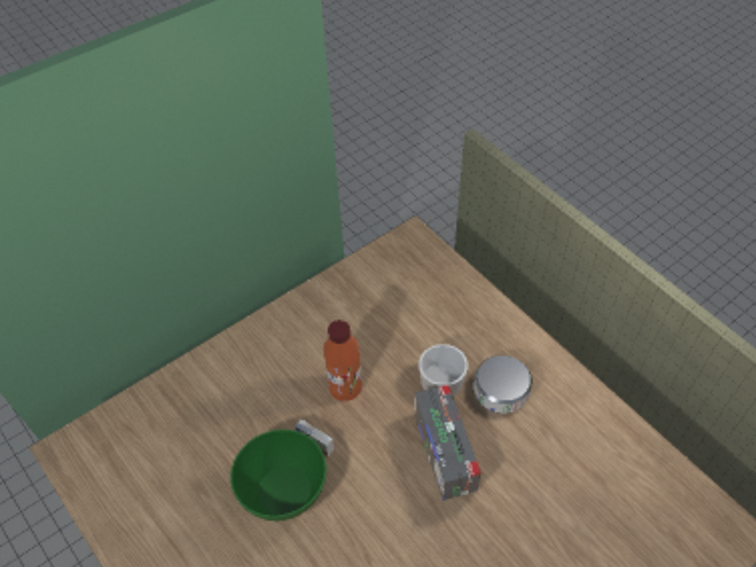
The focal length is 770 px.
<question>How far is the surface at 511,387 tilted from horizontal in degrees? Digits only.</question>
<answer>1</answer>
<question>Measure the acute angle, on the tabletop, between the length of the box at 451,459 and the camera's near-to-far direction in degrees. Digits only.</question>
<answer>13</answer>
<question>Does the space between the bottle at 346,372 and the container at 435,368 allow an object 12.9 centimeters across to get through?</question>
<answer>No</answer>
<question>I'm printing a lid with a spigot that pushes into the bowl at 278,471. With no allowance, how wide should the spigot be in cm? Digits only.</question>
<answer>11.9</answer>
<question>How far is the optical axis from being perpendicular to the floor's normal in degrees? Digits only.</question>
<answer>52</answer>
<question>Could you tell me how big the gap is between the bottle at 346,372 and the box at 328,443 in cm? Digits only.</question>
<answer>6.6</answer>
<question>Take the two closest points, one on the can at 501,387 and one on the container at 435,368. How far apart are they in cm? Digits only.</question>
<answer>1.4</answer>
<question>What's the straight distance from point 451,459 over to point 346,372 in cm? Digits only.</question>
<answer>19.0</answer>
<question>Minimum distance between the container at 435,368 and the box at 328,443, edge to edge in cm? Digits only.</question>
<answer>15.8</answer>
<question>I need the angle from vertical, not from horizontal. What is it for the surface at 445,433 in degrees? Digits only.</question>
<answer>90</answer>
